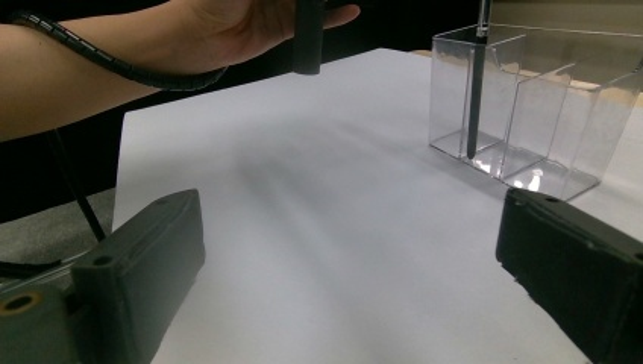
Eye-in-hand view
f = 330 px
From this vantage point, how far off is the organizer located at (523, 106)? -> It's roughly 21.5 centimetres from the lens.
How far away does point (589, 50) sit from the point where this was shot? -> It's 21.9 centimetres away.
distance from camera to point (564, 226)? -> Estimated at 7.1 centimetres.
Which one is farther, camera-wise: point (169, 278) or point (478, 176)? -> That would be point (478, 176).
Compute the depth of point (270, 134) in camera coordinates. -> Somewhere near 38.9 centimetres.
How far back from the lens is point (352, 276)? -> About 20.0 centimetres from the camera.
